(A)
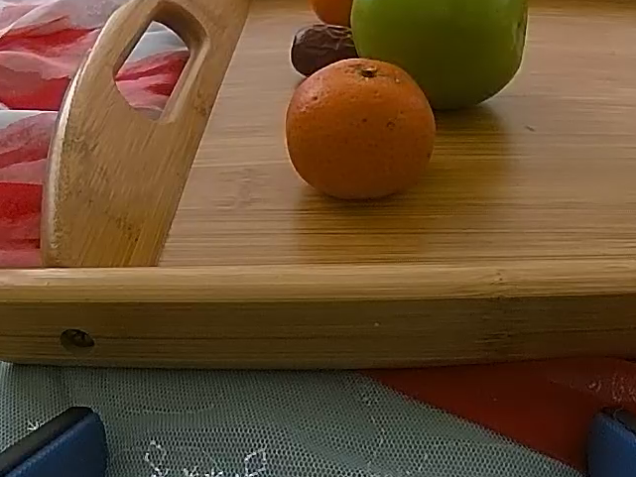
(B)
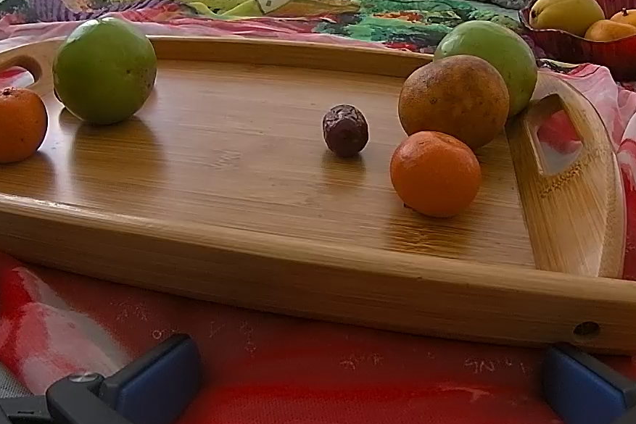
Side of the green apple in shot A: right.
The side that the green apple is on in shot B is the left.
